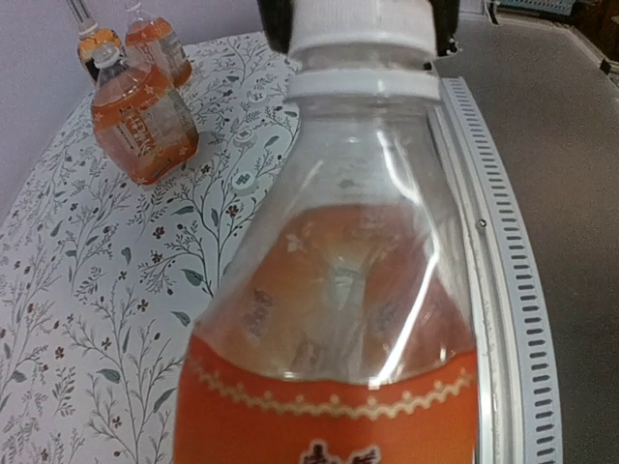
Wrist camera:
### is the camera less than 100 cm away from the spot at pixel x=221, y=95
yep

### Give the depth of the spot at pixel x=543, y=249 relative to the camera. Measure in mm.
281 mm or so.

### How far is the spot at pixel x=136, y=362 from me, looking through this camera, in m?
I'd say 0.283 m.

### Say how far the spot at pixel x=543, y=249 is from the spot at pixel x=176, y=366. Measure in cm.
approx 38.3 cm

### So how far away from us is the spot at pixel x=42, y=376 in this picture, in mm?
Close to 281 mm.

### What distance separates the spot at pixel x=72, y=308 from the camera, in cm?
It's roughly 32.7 cm from the lens.

